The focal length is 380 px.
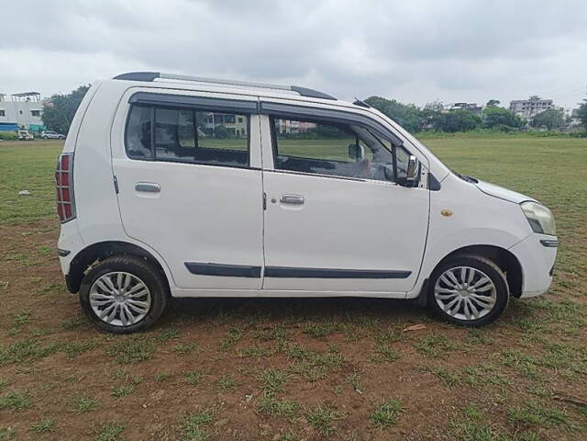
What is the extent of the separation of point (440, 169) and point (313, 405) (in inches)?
81.6

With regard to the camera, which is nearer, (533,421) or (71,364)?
(533,421)

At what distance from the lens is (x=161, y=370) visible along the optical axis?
2.70 m

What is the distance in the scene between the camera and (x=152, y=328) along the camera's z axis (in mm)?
3262

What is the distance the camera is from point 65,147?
118 inches

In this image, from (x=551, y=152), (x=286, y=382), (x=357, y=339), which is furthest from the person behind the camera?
(x=551, y=152)

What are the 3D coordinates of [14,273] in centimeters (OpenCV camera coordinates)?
(-325, 61, 443)

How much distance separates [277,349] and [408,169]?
1.75 metres

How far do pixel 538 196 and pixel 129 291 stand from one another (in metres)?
9.96

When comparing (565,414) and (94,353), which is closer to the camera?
(565,414)

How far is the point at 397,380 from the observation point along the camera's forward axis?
2.63m

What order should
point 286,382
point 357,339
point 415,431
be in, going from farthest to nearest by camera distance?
point 357,339 → point 286,382 → point 415,431

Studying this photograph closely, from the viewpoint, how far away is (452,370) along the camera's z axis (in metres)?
2.73

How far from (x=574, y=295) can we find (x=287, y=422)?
3459 mm

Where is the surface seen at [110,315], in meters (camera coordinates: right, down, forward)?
(-1.52, 0.79, 3.17)

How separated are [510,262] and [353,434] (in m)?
2.12

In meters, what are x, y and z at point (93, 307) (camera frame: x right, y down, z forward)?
(-1.66, 0.72, 3.15)

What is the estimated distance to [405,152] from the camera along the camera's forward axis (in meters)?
3.14

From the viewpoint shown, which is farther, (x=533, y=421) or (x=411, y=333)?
(x=411, y=333)

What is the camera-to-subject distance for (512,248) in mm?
3197

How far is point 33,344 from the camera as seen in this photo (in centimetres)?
301

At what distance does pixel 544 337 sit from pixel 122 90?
3973mm

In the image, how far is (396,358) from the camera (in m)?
2.87
